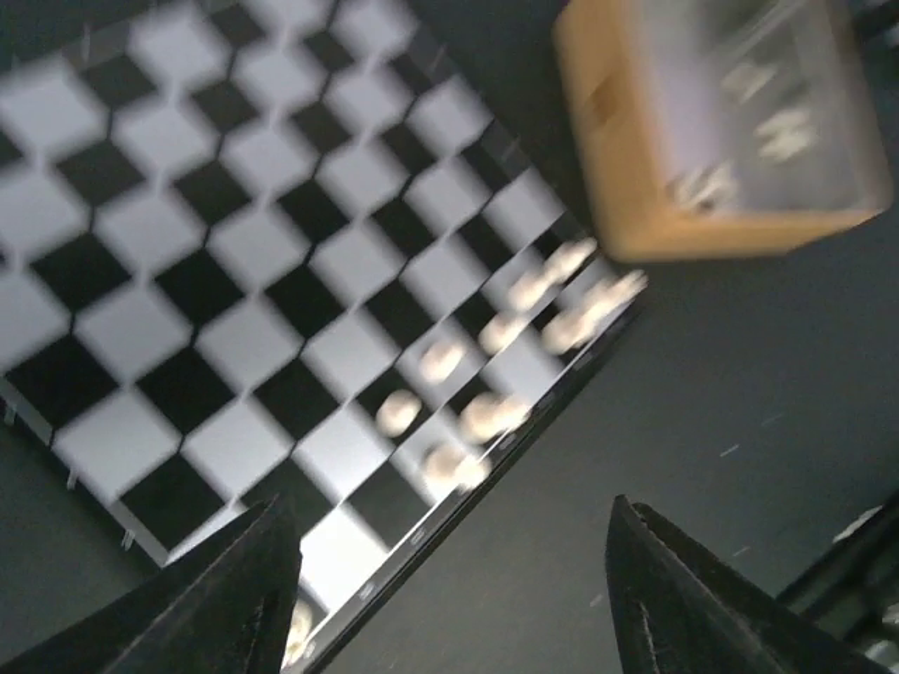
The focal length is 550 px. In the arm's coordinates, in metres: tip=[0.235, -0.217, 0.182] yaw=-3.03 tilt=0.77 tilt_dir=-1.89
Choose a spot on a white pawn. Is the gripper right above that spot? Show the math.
White pawn: pixel (401, 407)
Going straight down, the gripper lands at: (320, 495)
Offset right in the image ~ 0.033 m
Offset up in the image ~ 0.039 m
Image right, in the arm's axes = (cos(yaw), sin(yaw)) = (cos(-3.03), sin(-3.03)) = (-0.994, -0.111)
Image up, in the arm's axes = (-sin(yaw), cos(yaw)) = (0.111, -0.994)
Move = offset right * image right + offset up * image up = 0.033 * (-0.994, -0.111) + 0.039 * (0.111, -0.994) = (-0.028, -0.042) m
Goal = tip + move = (0.235, -0.217) + (-0.028, -0.042) = (0.207, -0.259) m
Length of the move = sqrt((-0.028)**2 + (-0.042)**2) = 0.050 m
Lined up (within 0.02 m)? 0.050 >= 0.02, so no
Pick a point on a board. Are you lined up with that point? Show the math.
Board: pixel (263, 197)
Going straight down, the gripper lands at: (320, 495)
Offset right in the image ~ -0.035 m
Offset up in the image ~ 0.134 m
Image right, in the arm's axes = (cos(yaw), sin(yaw)) = (cos(-3.03), sin(-3.03)) = (-0.994, -0.111)
Image up, in the arm's axes = (-sin(yaw), cos(yaw)) = (0.111, -0.994)
Move = offset right * image right + offset up * image up = -0.035 * (-0.994, -0.111) + 0.134 * (0.111, -0.994) = (0.050, -0.129) m
Goal = tip + move = (0.235, -0.217) + (0.050, -0.129) = (0.285, -0.346) m
Length of the move = sqrt(0.050**2 + (-0.129)**2) = 0.138 m
Lined up (within 0.02 m)? 0.138 >= 0.02, so no
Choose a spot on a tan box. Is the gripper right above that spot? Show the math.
Tan box: pixel (656, 70)
Going straight down, the gripper lands at: (320, 495)
Offset right in the image ~ 0.214 m
Offset up in the image ~ 0.284 m
Image right, in the arm's axes = (cos(yaw), sin(yaw)) = (cos(-3.03), sin(-3.03)) = (-0.994, -0.111)
Image up, in the arm's axes = (-sin(yaw), cos(yaw)) = (0.111, -0.994)
Move = offset right * image right + offset up * image up = 0.214 * (-0.994, -0.111) + 0.284 * (0.111, -0.994) = (-0.181, -0.306) m
Goal = tip + move = (0.235, -0.217) + (-0.181, -0.306) = (0.054, -0.523) m
Length of the move = sqrt((-0.181)**2 + (-0.306)**2) = 0.356 m
Lined up (within 0.02 m)? 0.356 >= 0.02, so no
